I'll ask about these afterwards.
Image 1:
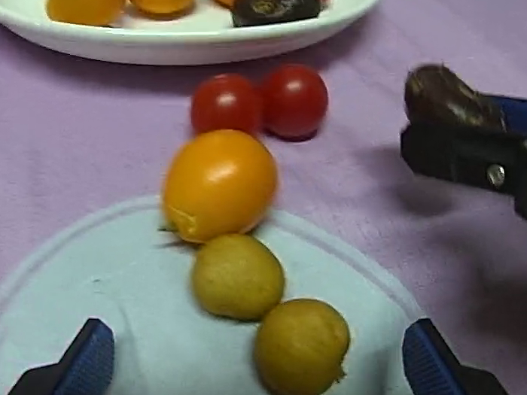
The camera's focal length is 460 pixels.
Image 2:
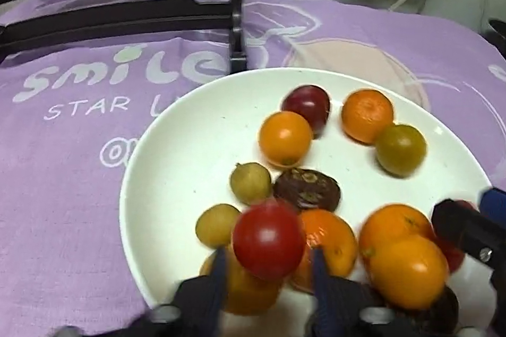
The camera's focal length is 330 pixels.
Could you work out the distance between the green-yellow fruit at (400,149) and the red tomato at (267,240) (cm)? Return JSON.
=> {"value_cm": 15}
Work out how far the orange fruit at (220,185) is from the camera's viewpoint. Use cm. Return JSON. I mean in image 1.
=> {"value_cm": 14}
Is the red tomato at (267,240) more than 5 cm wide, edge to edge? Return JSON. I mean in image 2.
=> {"value": false}
